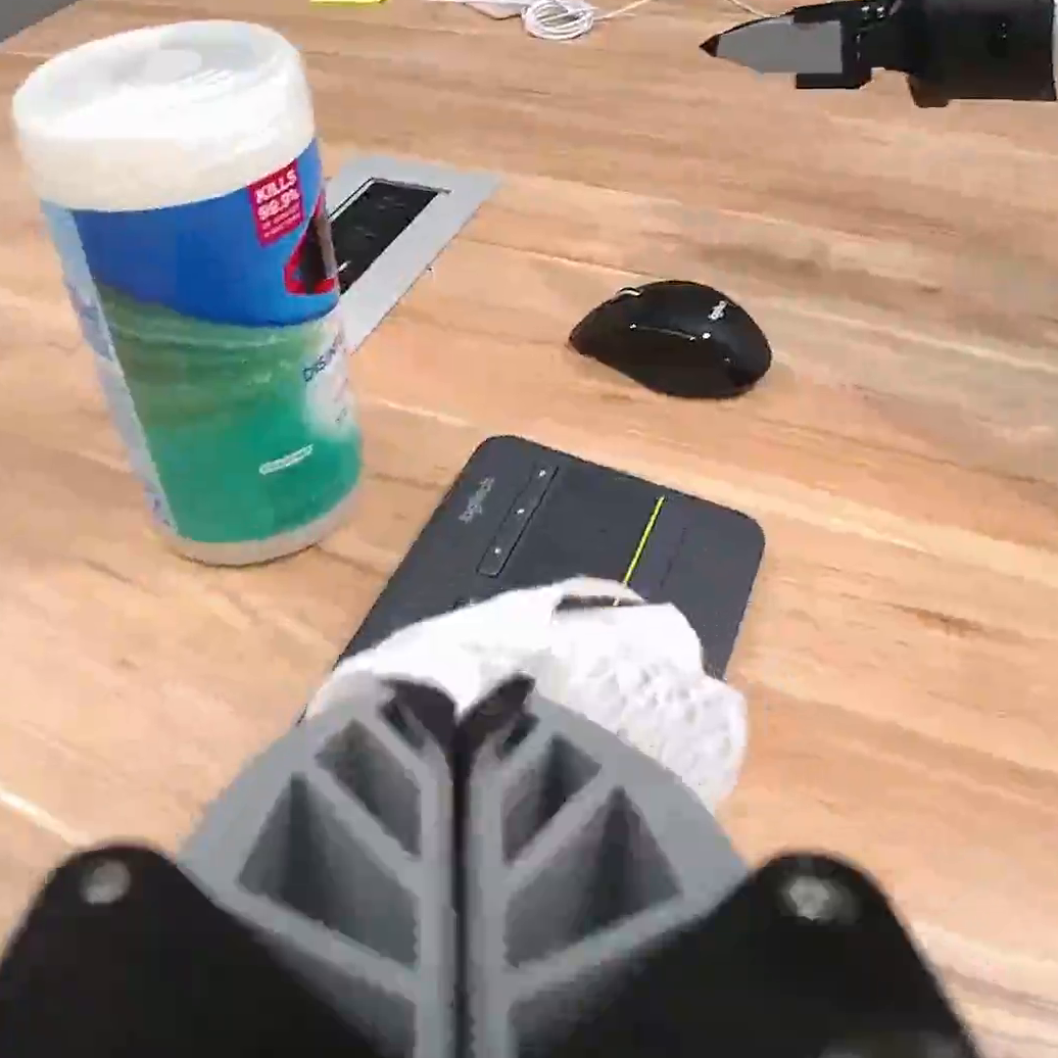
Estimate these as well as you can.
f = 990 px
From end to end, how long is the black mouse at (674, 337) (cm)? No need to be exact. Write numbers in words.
nine centimetres
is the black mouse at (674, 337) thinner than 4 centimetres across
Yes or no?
no
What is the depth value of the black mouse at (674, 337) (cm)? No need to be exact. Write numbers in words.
fifty-one centimetres
